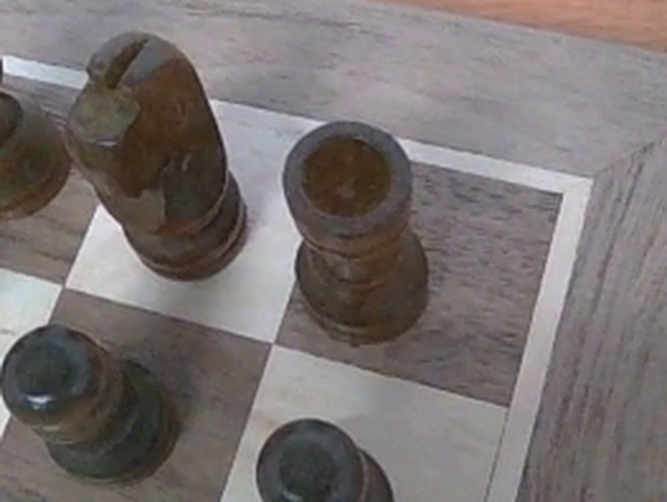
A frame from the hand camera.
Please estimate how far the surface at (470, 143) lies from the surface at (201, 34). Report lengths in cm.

Approx. 4.4cm

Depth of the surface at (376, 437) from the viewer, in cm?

Approx. 12.2cm

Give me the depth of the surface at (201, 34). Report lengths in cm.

Approx. 14.9cm

